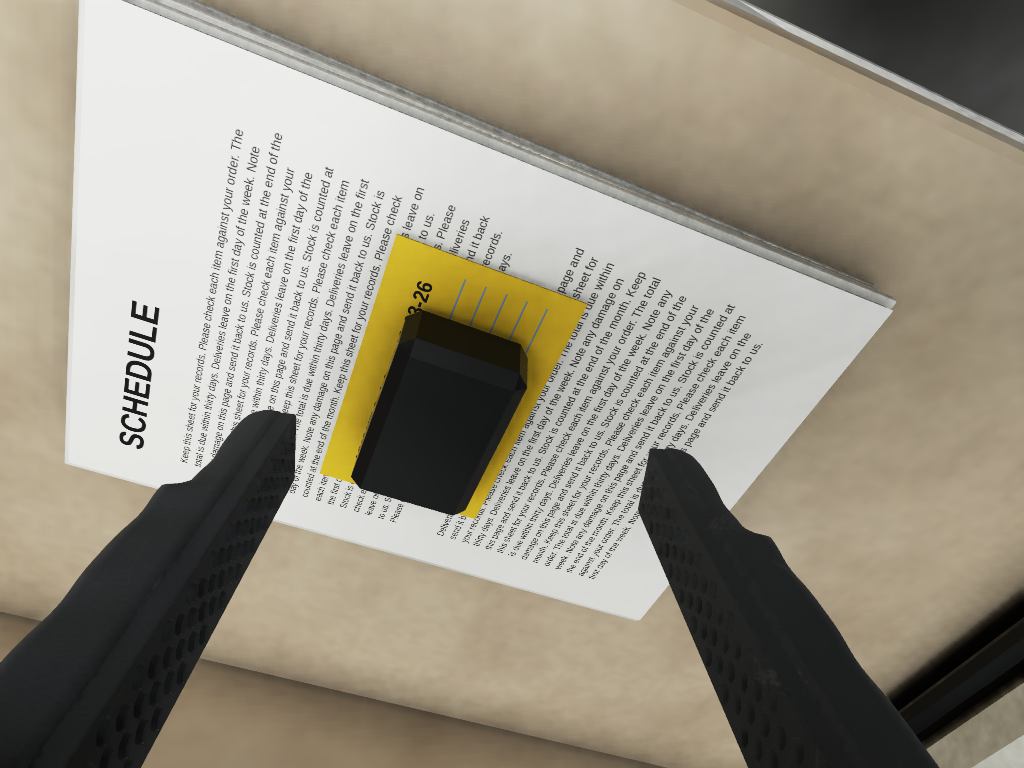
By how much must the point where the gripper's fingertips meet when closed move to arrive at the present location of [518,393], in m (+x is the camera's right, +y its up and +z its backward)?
(0.011, 0.015, -0.098)

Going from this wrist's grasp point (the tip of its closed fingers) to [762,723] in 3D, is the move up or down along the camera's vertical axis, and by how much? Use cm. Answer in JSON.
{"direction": "down", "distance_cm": 2.8}

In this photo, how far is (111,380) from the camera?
0.995ft

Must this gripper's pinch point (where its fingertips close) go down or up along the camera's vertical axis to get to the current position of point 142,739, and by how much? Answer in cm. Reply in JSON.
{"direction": "down", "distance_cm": 2.5}

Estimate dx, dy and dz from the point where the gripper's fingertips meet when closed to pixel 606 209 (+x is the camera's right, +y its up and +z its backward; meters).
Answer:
(0.043, 0.080, -0.086)

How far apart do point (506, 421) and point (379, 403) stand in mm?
49

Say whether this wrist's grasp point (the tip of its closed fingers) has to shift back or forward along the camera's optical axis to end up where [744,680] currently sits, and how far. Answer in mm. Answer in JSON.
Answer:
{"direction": "back", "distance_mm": 62}

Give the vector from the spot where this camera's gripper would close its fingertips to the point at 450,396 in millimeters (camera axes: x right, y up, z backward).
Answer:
(-14, 14, -96)

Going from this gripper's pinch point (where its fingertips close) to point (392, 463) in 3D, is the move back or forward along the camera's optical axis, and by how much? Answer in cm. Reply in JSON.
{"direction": "forward", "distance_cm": 11.7}

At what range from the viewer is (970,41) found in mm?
1071

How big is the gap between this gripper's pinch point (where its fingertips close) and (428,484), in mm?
127

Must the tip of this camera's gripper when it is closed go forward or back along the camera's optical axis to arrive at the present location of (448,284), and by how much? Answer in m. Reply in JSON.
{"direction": "forward", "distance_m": 0.103}

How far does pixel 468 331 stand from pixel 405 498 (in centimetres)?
7.6

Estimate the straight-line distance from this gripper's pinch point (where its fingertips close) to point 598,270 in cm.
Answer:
12.5

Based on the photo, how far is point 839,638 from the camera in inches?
4.15

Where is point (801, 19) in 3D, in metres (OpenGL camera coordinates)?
(0.429, 0.540, -1.060)

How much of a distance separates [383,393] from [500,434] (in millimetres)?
48

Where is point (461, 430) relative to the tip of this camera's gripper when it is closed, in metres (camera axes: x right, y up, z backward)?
(-0.010, 0.001, -0.106)

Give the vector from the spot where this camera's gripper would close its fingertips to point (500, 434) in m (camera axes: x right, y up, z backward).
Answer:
(0.005, -0.001, -0.111)

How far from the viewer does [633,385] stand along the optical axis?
0.298m
